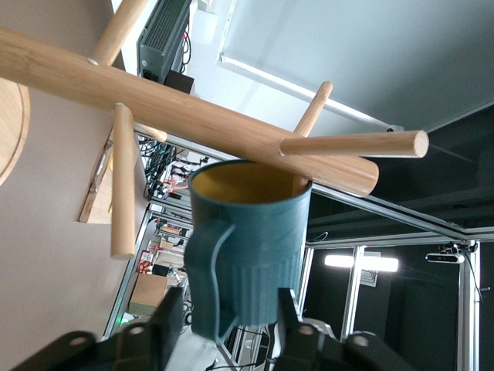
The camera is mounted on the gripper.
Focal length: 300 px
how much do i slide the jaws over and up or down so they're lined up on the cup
0.3 in to the right, 1.2 in up
